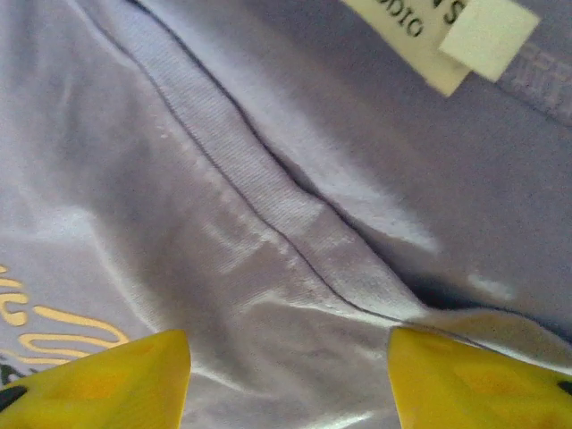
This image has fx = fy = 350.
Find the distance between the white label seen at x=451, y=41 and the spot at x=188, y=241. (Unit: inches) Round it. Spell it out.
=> Three inches
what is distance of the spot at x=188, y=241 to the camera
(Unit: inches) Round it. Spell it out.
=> Four inches
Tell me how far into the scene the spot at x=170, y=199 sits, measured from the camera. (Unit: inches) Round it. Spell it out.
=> Four inches
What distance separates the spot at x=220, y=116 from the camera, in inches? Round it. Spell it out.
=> Three inches
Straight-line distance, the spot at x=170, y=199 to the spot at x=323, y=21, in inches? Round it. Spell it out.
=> Two inches
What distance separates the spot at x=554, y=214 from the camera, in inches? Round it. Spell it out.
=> Three inches
